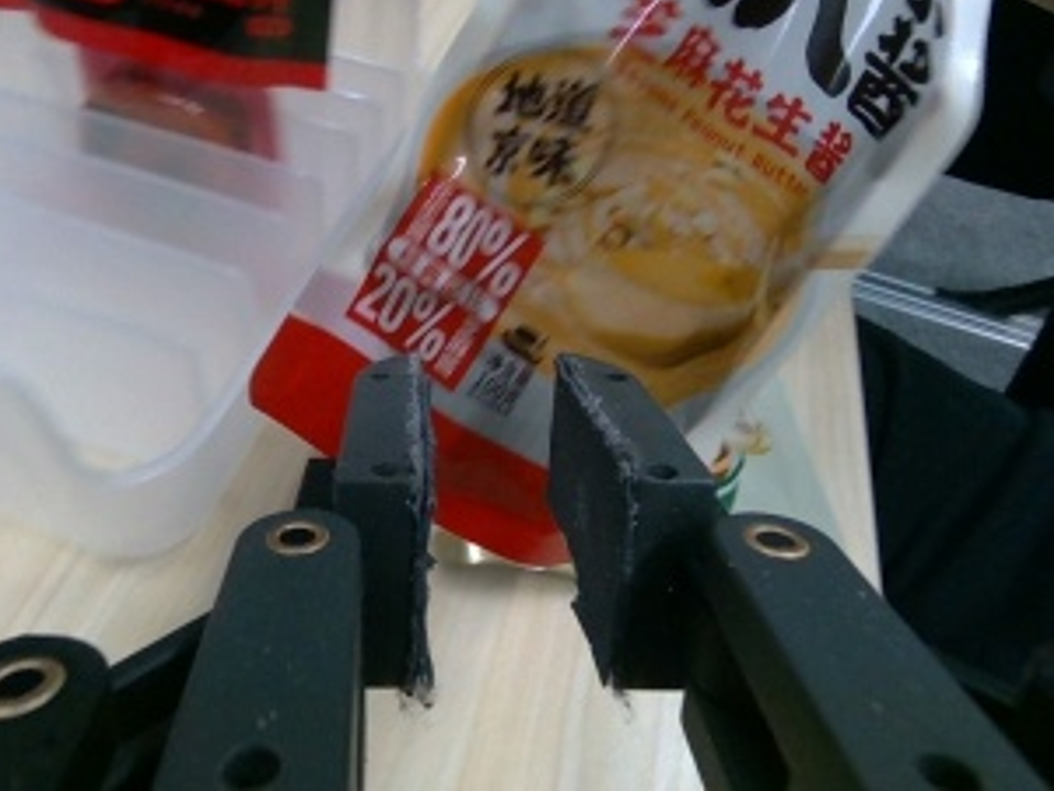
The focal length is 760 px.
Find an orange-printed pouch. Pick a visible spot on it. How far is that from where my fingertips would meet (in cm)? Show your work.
Where the fingertips would meet: at (488, 421), depth ≈ 11.4 cm
Orange-printed pouch: at (705, 106), depth ≈ 13.7 cm
Ahead = object depth − fingertip depth = 13.7 − 11.4 = 2.3 cm
Right of the fingertips ≈ 4.1 cm
Down from the fingertips ≈ -5.5 cm
Straight-line distance = √(ahead² + right² + down²) = √(2.3² + 4.1² + (-5.5)²) = 7.2 cm
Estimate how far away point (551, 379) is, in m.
0.139
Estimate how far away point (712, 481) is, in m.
0.075
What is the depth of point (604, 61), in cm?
13.7
